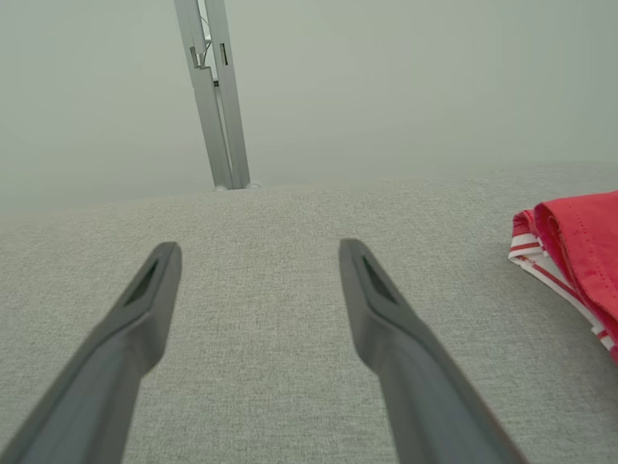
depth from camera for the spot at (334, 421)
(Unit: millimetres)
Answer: 216 millimetres
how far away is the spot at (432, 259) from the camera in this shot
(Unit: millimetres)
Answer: 326 millimetres
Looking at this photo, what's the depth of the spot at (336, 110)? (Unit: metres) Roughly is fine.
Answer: 0.71 metres
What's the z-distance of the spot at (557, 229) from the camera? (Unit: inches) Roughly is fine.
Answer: 11 inches
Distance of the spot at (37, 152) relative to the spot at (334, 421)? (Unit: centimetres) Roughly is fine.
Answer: 81 centimetres
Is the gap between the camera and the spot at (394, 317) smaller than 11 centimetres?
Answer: yes
